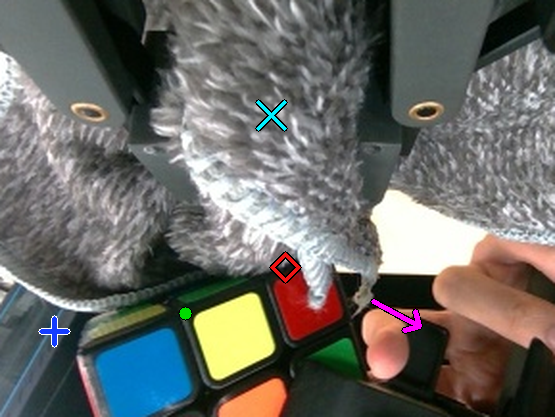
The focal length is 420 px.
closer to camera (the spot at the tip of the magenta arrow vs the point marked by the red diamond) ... The point marked by the red diamond
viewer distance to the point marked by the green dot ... 4 inches
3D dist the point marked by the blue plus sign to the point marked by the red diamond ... 60 inches
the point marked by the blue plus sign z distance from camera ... 54 inches
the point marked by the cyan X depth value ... 3 inches
